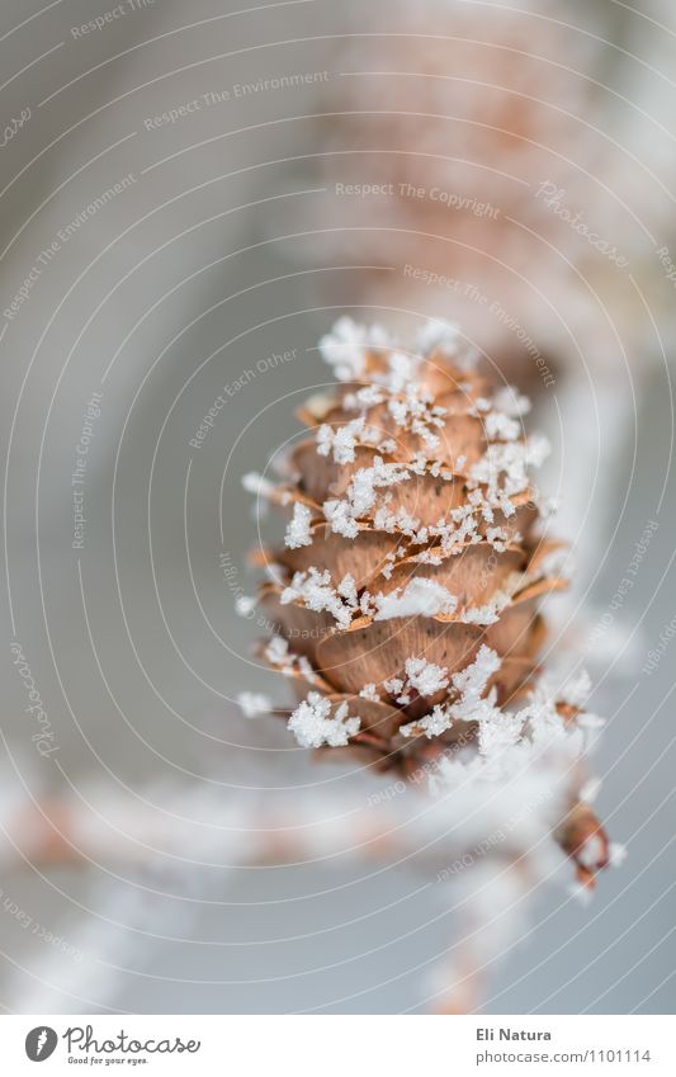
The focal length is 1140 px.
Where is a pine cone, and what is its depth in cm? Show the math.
Position in the image: (416, 566)
Opposite edges: (374, 330), (584, 878)
Size in the image = √((584 - 374)² + (878 - 330)²) = 587 px
Real size ≈ 3.9 cm
Depth = focal length · real size / size in the image = 1140 · 3.9 / 587 = 7.6 cm
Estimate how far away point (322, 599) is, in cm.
7.4
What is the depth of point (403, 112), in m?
0.102
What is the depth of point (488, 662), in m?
0.075
